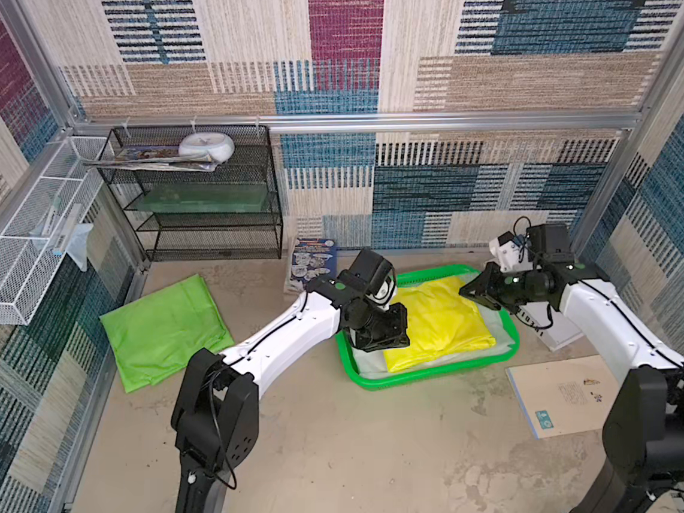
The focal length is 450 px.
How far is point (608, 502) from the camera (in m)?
0.58
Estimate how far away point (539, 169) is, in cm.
108.7
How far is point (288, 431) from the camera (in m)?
0.94
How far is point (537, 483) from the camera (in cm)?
85.0
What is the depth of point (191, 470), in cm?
56.3
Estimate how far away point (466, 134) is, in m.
1.01
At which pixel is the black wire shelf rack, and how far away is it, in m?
(202, 192), 1.084 m
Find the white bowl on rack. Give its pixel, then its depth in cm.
(218, 146), 90.1 cm
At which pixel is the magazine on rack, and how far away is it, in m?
(141, 157), 0.939 m
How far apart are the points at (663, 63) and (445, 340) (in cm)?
67.9
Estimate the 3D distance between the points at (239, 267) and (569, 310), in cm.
81.6
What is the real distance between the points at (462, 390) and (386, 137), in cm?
57.8
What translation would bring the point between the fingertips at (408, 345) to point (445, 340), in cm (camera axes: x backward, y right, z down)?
-5.2, 8.5, -0.4
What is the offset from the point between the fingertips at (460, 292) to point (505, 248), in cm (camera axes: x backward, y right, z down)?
5.5, 7.1, -8.1
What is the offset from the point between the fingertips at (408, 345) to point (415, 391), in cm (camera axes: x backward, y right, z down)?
-9.0, 3.0, 10.9
